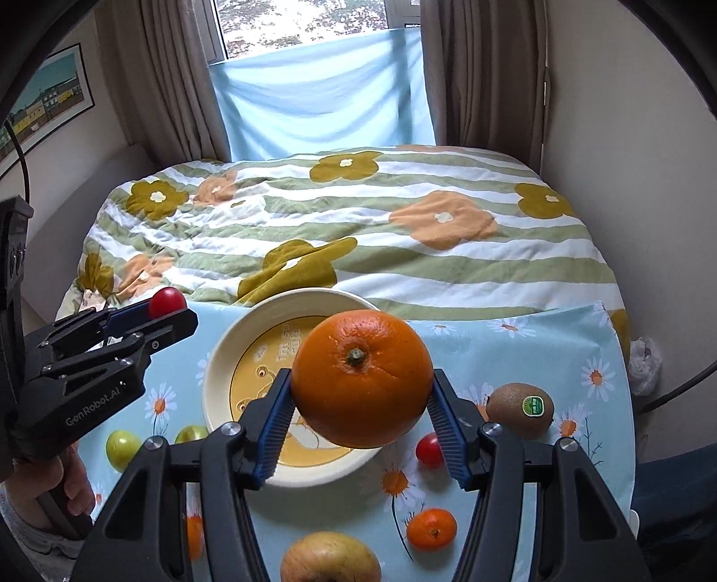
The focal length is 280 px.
How much further away from here is the flowered quilt at [359, 233] than the mandarin at [431, 529]?
[A] 85.0 in [B] 42.7 in [C] 10.8 in [D] 21.5 in
-> D
The kiwi at [520, 410] to the flowered quilt at [359, 233], how far?
[A] 39.0 in [B] 23.2 in
-> B
Does the small red tomato at [428, 450] lie farther from the camera than the blue daisy cloth at [516, 358]?
[A] No [B] Yes
-> A
Give me the direct distance from the blue daisy cloth at [516, 358] to the spot at pixel [414, 299].
[A] 23.2 in [B] 12.3 in
-> B
Tell me if the spot at pixel [414, 299] is farther away than the kiwi at [520, 410].
[A] No [B] Yes
-> B
